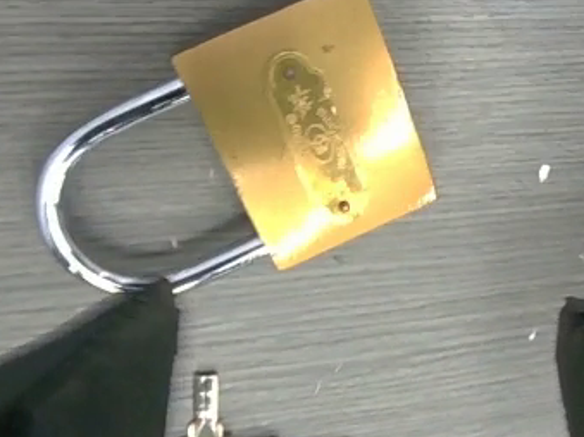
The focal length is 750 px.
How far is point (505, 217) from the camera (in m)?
0.24
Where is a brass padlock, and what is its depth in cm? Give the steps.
Position in the image: (292, 85)
Edge pixels: (47, 241), (399, 89)
Apparent size = sqrt((399 - 47)^2 + (241 - 89)^2) = 383 px
Actual size ≈ 10.0 cm
Depth = focal length * actual size / apparent size = 750 * 10.0 / 383 = 19.6 cm
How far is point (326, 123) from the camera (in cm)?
19.1
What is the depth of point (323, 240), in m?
0.20
